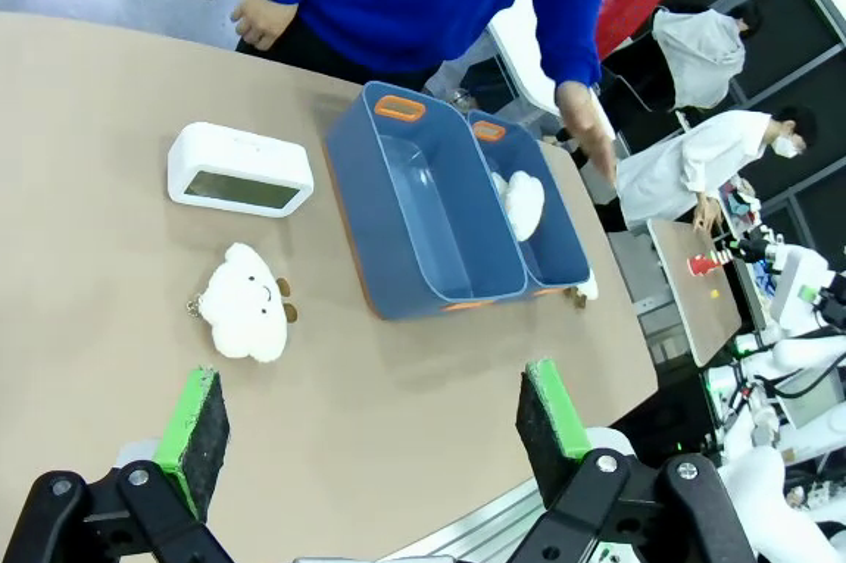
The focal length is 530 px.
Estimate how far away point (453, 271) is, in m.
0.707
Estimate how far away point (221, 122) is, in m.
0.563
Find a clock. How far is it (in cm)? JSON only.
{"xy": [239, 171], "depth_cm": 46.5}
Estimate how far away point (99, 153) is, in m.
0.450
